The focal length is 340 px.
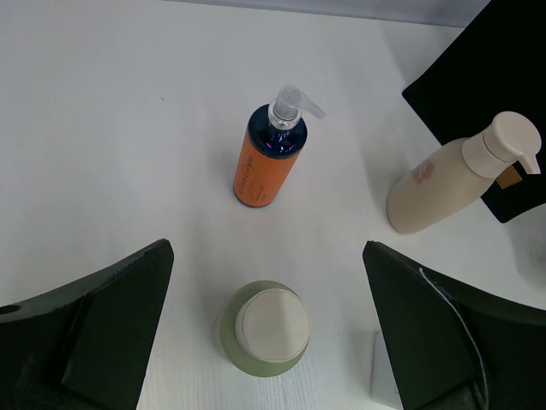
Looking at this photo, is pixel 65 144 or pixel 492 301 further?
pixel 65 144

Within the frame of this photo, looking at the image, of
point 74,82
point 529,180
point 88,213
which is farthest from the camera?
point 529,180

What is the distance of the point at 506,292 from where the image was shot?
1.458 ft

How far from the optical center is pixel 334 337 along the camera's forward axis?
37.3 centimetres

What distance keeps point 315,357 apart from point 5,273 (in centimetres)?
32.9

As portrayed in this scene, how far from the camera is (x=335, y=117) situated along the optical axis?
1.625 feet

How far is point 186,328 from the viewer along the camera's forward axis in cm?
34.4

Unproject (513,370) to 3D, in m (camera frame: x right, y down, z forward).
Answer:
(0.044, 0.030, 0.060)

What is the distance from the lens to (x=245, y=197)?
390mm

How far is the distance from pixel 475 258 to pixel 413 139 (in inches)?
7.65

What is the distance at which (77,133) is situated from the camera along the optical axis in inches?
15.72

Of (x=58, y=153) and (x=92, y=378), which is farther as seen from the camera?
(x=58, y=153)

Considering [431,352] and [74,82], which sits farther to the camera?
[74,82]

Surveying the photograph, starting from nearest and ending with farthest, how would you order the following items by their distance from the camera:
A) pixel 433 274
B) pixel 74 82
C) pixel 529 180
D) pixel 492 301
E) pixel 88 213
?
pixel 492 301 → pixel 433 274 → pixel 88 213 → pixel 74 82 → pixel 529 180

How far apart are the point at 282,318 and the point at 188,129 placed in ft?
0.980

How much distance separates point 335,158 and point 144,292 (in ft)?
1.267

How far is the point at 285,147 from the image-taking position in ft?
0.974

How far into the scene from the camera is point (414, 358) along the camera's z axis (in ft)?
0.328

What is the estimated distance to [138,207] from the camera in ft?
1.251

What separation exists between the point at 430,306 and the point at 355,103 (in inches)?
18.54

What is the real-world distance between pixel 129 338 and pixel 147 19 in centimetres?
51.8

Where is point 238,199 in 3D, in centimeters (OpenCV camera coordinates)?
(-4.2, -0.7, 41.1)

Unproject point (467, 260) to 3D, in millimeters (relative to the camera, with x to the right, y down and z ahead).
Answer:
(265, 75, 450)
